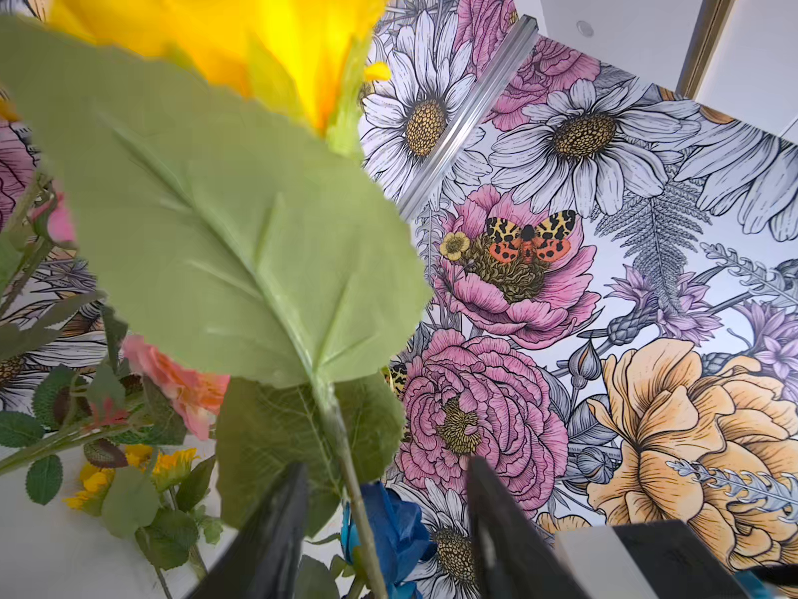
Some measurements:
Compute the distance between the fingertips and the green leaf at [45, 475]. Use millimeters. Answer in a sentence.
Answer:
The separation between the fingertips and the green leaf at [45, 475] measures 258 millimetres.
